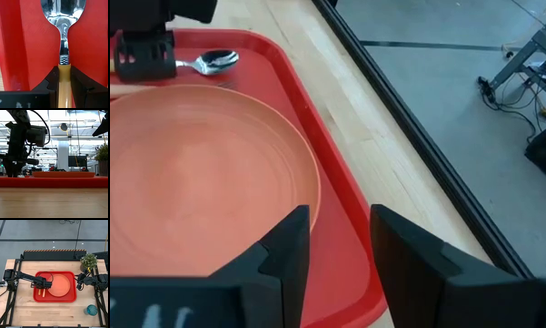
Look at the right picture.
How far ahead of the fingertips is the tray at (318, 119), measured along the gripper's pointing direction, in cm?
28.8cm or so.
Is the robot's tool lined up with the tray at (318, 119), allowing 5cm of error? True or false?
True.
